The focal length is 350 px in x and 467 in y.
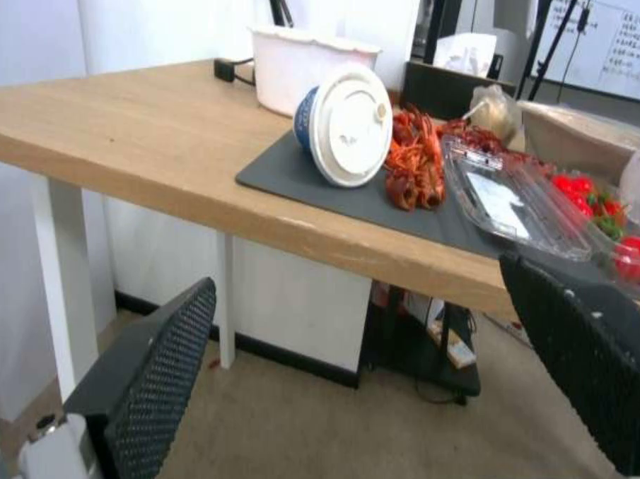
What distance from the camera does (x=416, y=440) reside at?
103.0 cm

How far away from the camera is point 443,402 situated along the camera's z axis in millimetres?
1154

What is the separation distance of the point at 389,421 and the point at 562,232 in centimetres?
89.4

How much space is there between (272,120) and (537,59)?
2.439 m

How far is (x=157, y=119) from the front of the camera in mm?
424

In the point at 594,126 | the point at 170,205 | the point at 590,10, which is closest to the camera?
the point at 170,205

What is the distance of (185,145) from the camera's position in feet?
1.208

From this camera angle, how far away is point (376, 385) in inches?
45.95

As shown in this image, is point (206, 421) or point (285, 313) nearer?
point (206, 421)

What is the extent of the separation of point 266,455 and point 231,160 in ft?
2.503

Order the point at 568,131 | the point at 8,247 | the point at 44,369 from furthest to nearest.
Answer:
the point at 44,369 > the point at 8,247 > the point at 568,131

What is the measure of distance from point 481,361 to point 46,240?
138.4 centimetres

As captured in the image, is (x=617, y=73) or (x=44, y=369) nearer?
(x=44, y=369)

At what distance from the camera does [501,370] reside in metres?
1.317

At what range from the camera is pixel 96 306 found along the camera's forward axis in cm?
114.7

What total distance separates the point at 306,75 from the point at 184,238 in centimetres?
76.4

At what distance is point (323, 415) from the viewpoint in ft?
3.428

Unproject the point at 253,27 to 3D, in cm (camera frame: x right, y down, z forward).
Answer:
(-9.7, -23.4, 51.1)

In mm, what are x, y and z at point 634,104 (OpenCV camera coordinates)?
(2188, -708, 2327)

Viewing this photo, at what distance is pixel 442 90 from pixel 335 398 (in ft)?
2.496

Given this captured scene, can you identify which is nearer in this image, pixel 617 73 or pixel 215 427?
pixel 215 427

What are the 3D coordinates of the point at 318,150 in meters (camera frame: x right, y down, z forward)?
(-0.001, -0.061, 0.314)

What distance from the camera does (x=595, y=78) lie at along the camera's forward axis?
2.186 m
